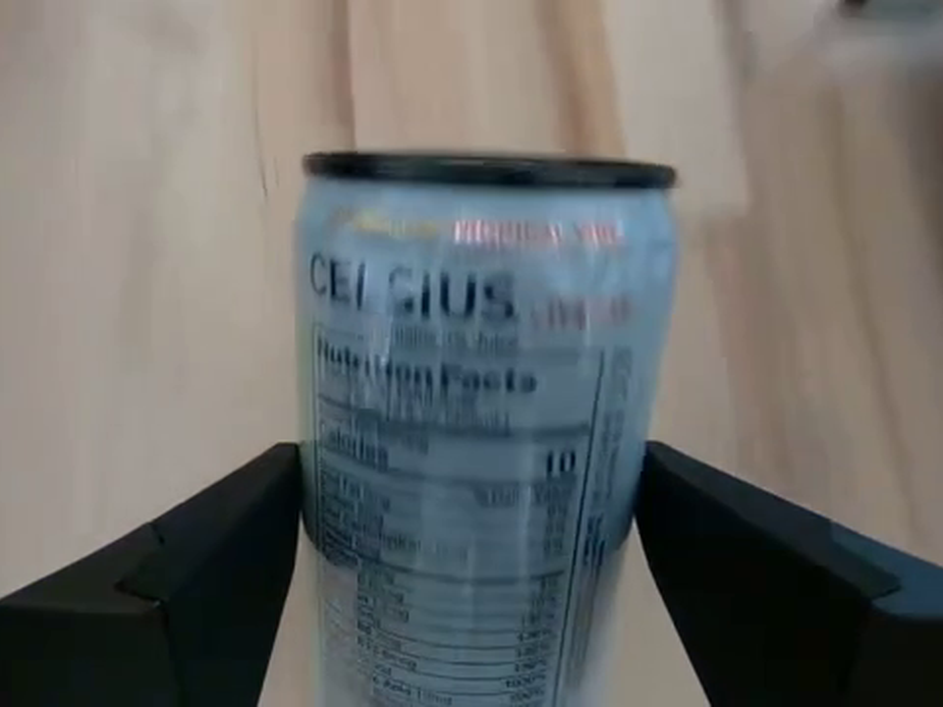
**Looking at the wrist camera feed, what's the up/down separation between the white canned beverage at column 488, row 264 and the gripper's pointing line?**
Up: 1.6 inches.

**Depth to the white canned beverage, please.**
About 2.9 inches.

